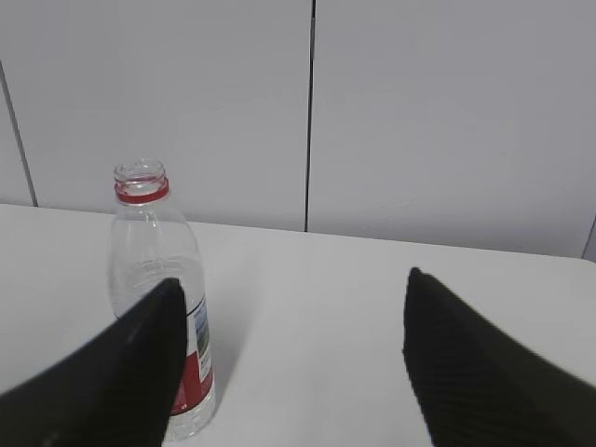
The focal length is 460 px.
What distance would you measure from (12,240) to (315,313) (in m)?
0.418

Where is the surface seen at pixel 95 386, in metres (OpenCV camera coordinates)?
(-0.033, 0.029, 0.074)

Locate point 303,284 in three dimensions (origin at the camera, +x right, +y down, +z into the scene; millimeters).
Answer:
(3, 92, 537)

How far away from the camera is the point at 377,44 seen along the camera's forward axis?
525mm

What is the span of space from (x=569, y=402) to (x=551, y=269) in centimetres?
57.7

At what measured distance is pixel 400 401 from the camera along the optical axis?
0.398 meters

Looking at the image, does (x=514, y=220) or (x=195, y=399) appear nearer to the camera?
(x=195, y=399)

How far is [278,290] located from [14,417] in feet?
1.533

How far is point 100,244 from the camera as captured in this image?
603mm

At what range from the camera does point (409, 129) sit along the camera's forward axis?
1.868 feet

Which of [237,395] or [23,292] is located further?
[23,292]

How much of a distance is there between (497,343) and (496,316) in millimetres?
456

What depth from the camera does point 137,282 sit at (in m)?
0.291

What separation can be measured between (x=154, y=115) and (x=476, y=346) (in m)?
0.585

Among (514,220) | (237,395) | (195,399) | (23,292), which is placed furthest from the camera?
(514,220)

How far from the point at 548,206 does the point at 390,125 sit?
0.235 m

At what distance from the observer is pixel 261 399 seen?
0.397 metres

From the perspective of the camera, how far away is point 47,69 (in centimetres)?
59.6

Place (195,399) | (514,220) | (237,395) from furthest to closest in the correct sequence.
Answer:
1. (514,220)
2. (237,395)
3. (195,399)

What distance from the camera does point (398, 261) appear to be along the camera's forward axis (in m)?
0.582

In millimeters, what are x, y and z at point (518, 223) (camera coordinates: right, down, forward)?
(292, 23, 617)

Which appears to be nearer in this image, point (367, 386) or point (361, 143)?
point (367, 386)

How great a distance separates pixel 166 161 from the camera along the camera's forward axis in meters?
0.636
